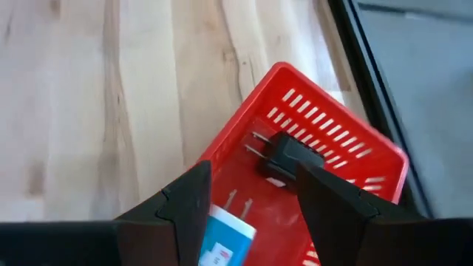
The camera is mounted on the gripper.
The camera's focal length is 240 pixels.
The black plug at (x=284, y=151) is on the left or the right of the end effector?
Options: left | right
right

Q: in the end effector's frame, how should the end effector translate to align with the blue-white card at (x=225, y=236)?
Options: left: 0.6in, then up: 2.1in | left: 0.6in, then down: 2.1in
left: 0.6in, then down: 2.1in

How far would the fingers have to move in a straight line to touch the red basket at (x=318, y=140)?
Options: 7.5in | 2.1in | 4.0in
4.0in

Along the line the hand is pointing, how far ahead of the fingertips does the black plug at (x=284, y=151) lie?
Options: 1.5in | 2.8in
2.8in

